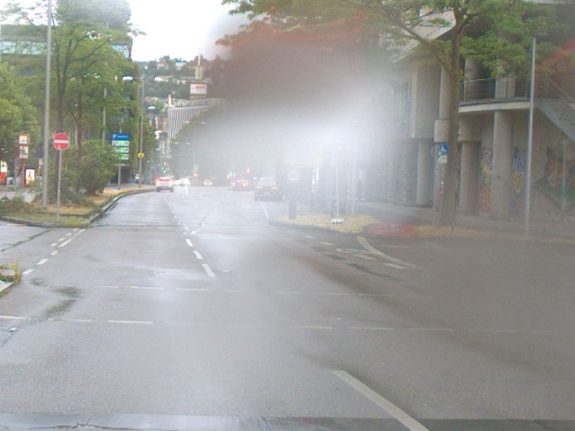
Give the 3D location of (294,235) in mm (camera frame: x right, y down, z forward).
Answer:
(222, 605, 34330)

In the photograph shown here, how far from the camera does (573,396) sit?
8.67 m

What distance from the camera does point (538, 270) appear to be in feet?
76.7

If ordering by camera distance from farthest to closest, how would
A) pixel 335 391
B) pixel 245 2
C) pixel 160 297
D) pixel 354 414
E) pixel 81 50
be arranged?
pixel 81 50
pixel 245 2
pixel 160 297
pixel 335 391
pixel 354 414

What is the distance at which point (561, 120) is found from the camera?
44074 mm

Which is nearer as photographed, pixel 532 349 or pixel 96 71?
pixel 532 349

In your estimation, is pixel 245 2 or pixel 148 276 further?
pixel 245 2

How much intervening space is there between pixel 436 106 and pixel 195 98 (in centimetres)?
2866

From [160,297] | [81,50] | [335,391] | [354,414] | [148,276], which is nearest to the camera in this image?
[354,414]

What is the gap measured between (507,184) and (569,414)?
40238mm

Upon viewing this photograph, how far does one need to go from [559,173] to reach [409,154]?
2920 centimetres

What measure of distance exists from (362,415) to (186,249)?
18.9 metres

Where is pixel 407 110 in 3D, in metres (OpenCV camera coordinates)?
(7.49, -6.30, 68.91)

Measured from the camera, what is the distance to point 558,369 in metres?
10.0

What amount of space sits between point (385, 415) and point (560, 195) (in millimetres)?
39584

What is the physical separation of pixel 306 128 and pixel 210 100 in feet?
12.7

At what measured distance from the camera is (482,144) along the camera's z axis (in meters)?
53.8

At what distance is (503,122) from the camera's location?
4732 cm

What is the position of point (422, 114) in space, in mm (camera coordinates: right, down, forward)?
(8198, -5949, 67362)

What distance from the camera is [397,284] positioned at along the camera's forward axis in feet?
62.0

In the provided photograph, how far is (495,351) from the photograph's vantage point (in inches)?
430

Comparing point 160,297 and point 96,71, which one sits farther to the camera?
point 96,71

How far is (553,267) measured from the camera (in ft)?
80.0
